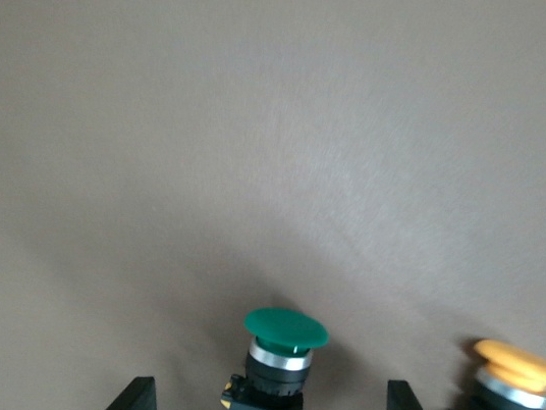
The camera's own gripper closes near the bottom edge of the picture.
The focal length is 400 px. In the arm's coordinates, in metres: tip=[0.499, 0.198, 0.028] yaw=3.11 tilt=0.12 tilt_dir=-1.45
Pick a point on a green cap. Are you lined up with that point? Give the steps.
Green cap: pixel (285, 331)
Spot straight below the gripper: (276, 383)
Gap right in the picture ~ 0.003 m
Gap up in the picture ~ 0.022 m
Picture right, in the arm's axes = (cos(yaw), sin(yaw)) = (cos(3.11), sin(3.11)) = (-1.000, 0.032)
Picture up, in the arm's axes = (-sin(yaw), cos(yaw)) = (-0.032, -1.000)
Move = gap right * picture right + gap up * picture up = 0.003 * (-1.000, 0.032) + 0.022 * (-0.032, -1.000) = (-0.004, -0.022) m
Target = tip + move = (0.499, 0.198) + (-0.004, -0.022) = (0.495, 0.176) m
Length of the move = sqrt((-0.004)**2 + (-0.022)**2) = 0.022 m
Lined up (within 0.02 m)? 0.022 >= 0.02, so no
